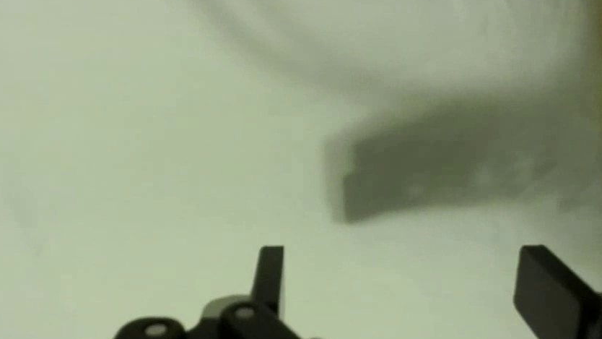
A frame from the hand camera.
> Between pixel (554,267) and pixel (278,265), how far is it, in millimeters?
75
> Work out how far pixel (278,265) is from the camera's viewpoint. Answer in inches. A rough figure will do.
6
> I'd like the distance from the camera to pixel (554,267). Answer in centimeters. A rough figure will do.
14
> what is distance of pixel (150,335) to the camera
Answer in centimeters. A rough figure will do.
11
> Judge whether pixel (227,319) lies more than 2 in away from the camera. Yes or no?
Yes
